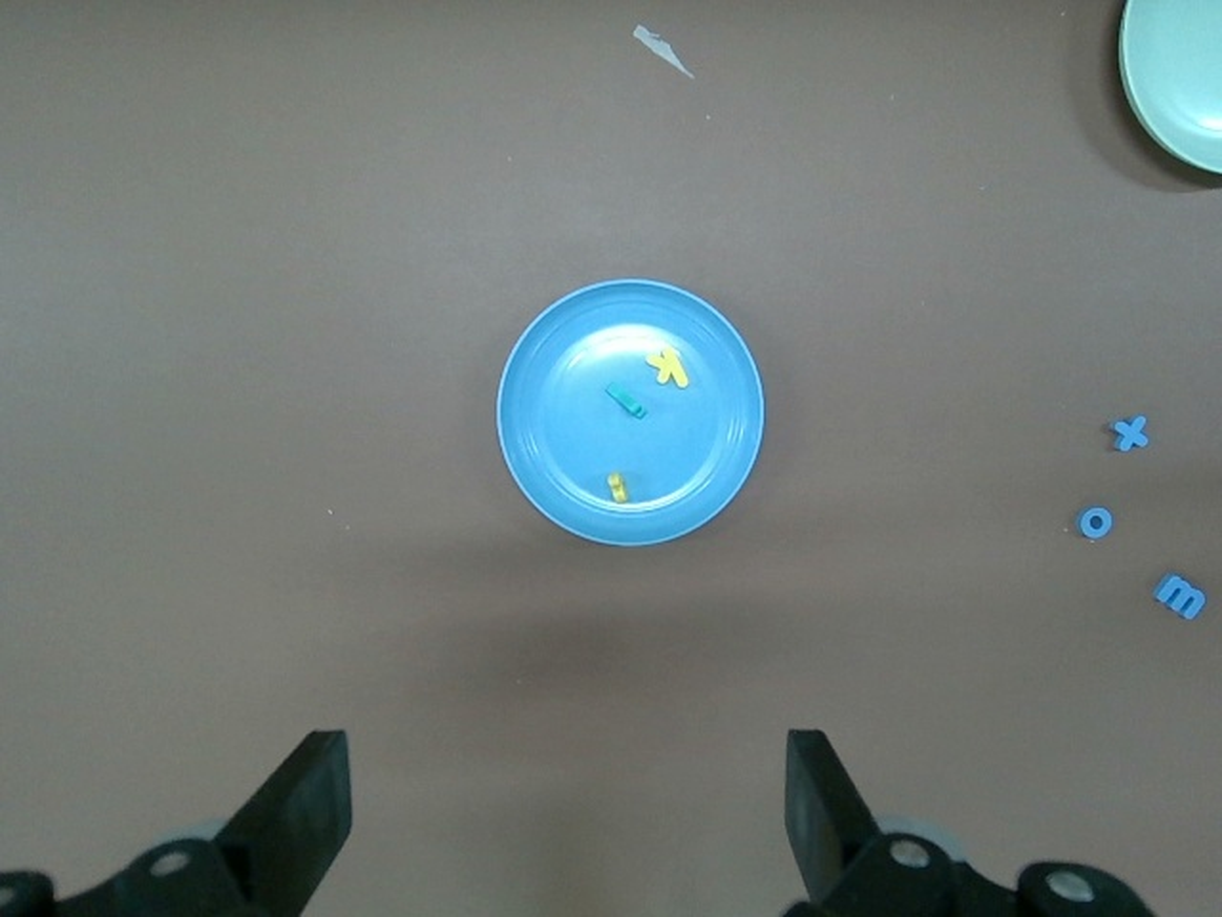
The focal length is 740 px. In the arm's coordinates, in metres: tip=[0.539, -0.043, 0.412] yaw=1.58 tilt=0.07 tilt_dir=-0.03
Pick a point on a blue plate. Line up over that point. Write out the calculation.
Blue plate: pixel (625, 457)
Where the gripper would land: (604, 462)
Offset right in the image ≈ 0.015 m
Offset up in the image ≈ 0.003 m
Image right, in the arm's axes = (cos(yaw), sin(yaw)) = (cos(1.58), sin(1.58)) = (-0.009, 1.000)
Image up, in the arm's axes = (-sin(yaw), cos(yaw)) = (-1.000, -0.009)
Move = offset right · image right + offset up · image up = 0.015 · (-0.009, 1.000) + 0.003 · (-1.000, -0.009) = (-0.003, 0.015) m
Goal = tip + move = (0.539, -0.043) + (-0.003, 0.015) = (0.536, -0.028) m
Distance to move = √((-0.003)² + 0.015²) = 0.015 m
Lined up already (within 0.02 m)? 0.015 < 0.02, so yes
